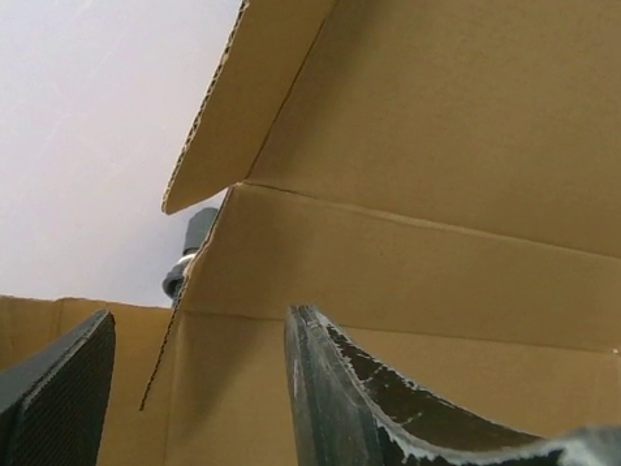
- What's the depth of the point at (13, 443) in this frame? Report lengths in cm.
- 7.7 cm
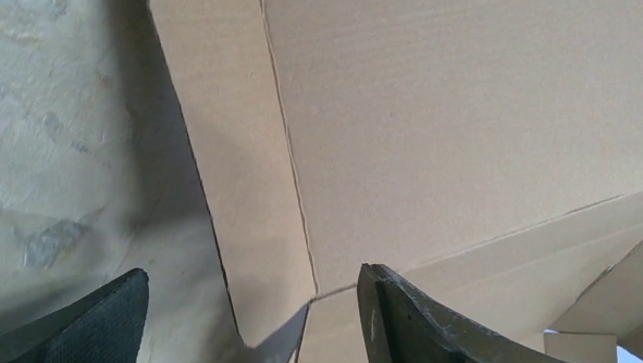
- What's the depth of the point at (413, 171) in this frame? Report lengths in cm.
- 20.5 cm
